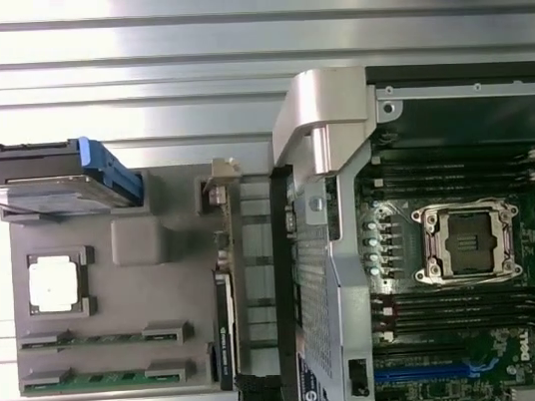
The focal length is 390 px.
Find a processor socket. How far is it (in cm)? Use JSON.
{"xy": [467, 234], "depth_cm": 36.2}
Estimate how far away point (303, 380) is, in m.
0.360
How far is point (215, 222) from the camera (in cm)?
36.9
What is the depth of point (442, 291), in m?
0.362
